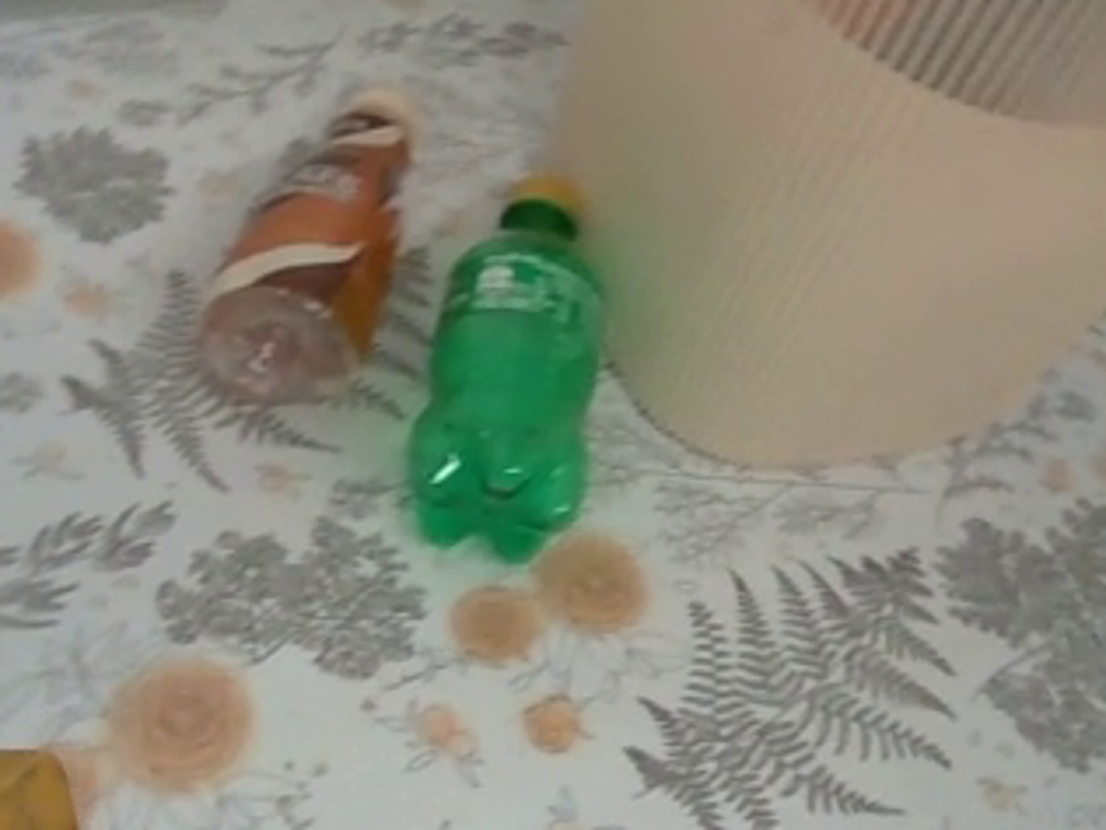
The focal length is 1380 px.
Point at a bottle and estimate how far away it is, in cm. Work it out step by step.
Location: (516, 358)
Edge pixels: (431, 355), (595, 376)
Apparent size = √((595 − 431)² + (376 − 355)²) = 165 px
Actual size ≈ 5.7 cm
Distance from the camera = focal length × actual size ÷ apparent size = 1380 × 5.7 ÷ 165 = 47.7 cm
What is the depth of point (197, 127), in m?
0.578
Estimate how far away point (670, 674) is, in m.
0.473
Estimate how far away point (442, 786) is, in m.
0.422
